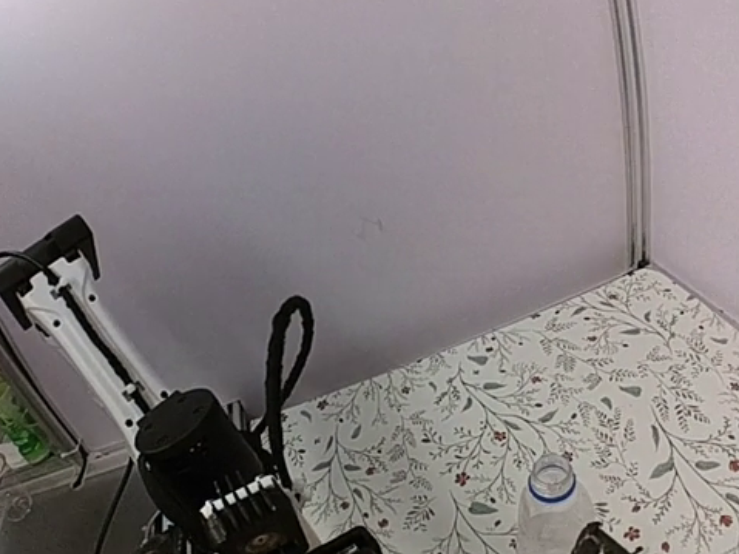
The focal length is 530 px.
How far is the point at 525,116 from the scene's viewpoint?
0.711 m

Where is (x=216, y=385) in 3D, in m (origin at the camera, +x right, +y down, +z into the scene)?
(-0.235, 0.165, 0.774)

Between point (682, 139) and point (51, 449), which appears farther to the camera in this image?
point (51, 449)

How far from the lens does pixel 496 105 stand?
69.4 centimetres

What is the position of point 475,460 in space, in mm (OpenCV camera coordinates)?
(127, 218, 592)

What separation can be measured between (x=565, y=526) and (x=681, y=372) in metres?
0.419

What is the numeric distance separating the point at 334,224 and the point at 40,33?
46.4 cm

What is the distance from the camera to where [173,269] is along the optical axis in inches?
26.76

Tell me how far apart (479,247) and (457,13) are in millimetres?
346

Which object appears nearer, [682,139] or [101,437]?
[682,139]

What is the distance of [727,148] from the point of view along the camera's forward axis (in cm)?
57.8

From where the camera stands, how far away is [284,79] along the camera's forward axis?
61.3 centimetres

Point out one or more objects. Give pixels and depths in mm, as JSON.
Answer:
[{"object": "blue-label bottle", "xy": [550, 539], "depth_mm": 306}]

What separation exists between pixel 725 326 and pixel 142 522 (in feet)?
2.854

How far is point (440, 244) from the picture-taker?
2.520 feet

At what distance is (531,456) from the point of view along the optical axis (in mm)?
575

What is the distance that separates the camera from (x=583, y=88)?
71.3 cm

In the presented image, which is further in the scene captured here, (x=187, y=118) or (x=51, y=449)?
(x=51, y=449)
